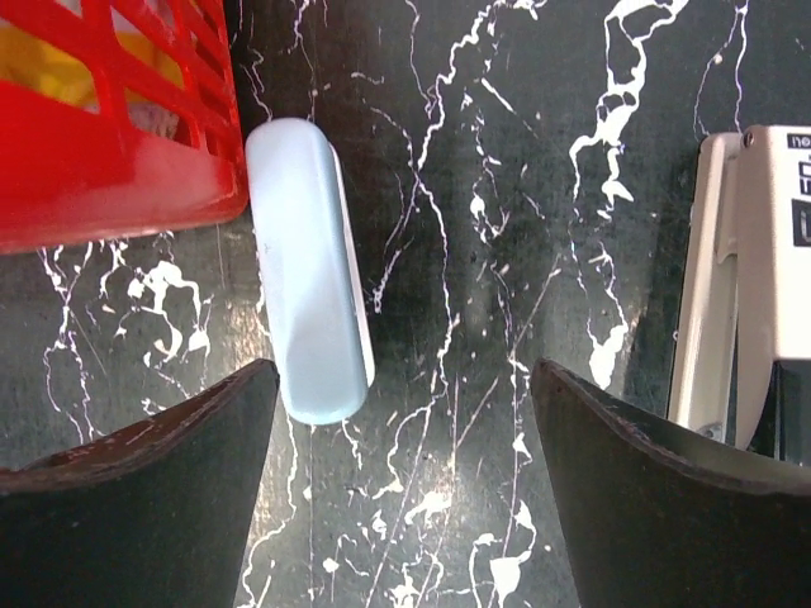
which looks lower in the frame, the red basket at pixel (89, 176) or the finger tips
The finger tips.
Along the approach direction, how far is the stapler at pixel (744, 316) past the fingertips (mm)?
~31 mm.
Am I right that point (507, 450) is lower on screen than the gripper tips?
Yes.
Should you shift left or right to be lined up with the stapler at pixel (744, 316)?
Right.
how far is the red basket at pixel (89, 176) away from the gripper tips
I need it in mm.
~95 mm.
